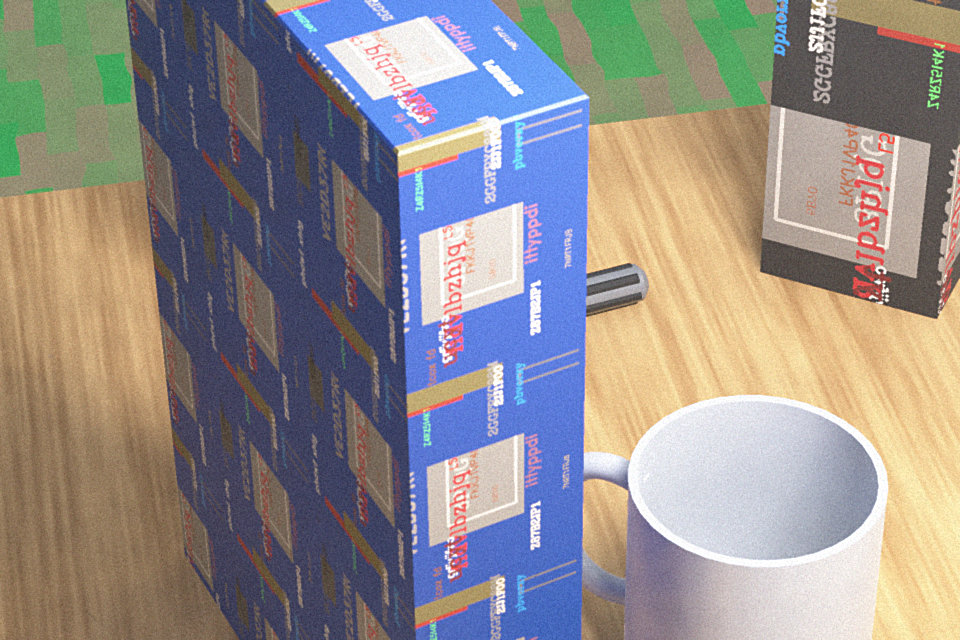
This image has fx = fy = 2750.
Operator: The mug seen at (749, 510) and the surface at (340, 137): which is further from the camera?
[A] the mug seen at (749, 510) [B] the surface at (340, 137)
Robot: A
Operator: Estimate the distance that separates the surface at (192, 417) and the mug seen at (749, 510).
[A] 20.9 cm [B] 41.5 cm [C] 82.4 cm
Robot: A
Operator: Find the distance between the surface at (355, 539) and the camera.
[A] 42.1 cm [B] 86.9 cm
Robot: B
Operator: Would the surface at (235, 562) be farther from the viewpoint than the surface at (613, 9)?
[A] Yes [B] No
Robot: B
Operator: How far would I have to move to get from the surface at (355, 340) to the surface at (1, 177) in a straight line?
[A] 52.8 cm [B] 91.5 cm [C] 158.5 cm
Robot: C
